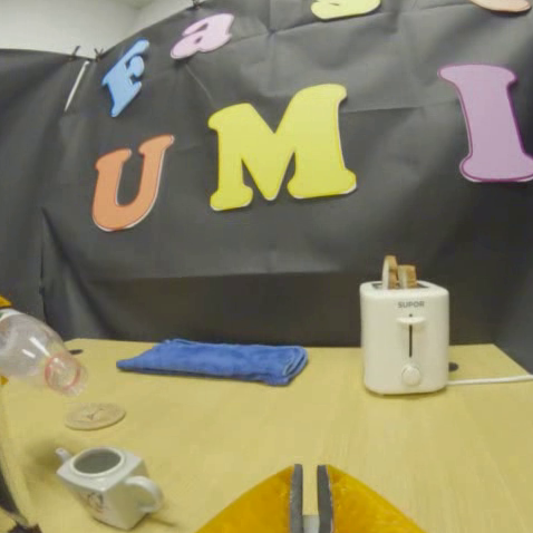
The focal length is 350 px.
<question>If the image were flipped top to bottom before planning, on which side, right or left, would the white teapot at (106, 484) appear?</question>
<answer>left</answer>
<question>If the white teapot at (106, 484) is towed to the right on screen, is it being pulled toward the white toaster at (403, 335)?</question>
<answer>yes</answer>
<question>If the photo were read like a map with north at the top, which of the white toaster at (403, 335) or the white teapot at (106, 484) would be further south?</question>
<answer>the white teapot</answer>
